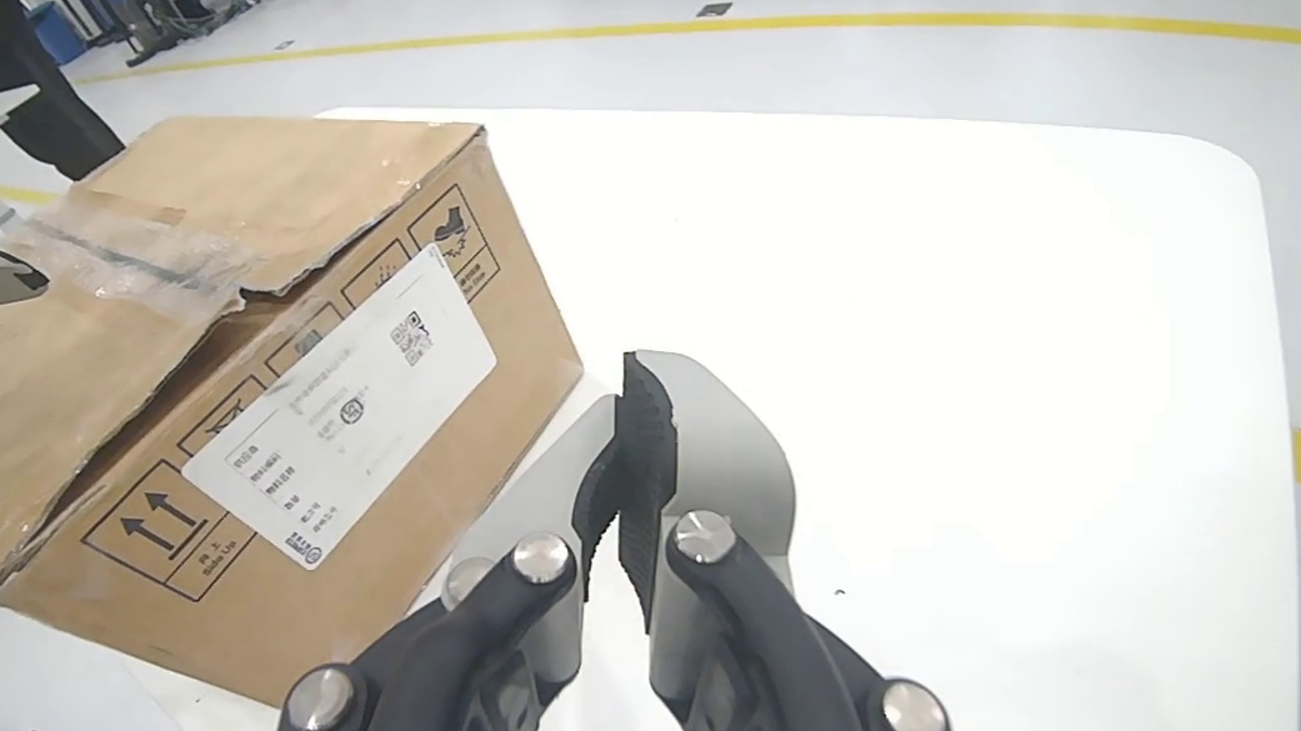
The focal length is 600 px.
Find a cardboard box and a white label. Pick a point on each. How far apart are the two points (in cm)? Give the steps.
Cardboard box: pixel (360, 269), depth ≈ 22.9 cm
White label: pixel (333, 434), depth ≈ 23.6 cm
Offset in the image plane ≈ 6.5 cm
Depth offset = 23.6 - 22.9 = 0.7 cm
Straight-line distance = sqrt(offset in the image plane^2 + depth offset^2) = sqrt(6.5^2 + 0.7^2) = 6.5 cm
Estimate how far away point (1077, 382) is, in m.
0.294
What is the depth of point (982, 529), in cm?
26.2
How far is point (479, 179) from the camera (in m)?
0.268
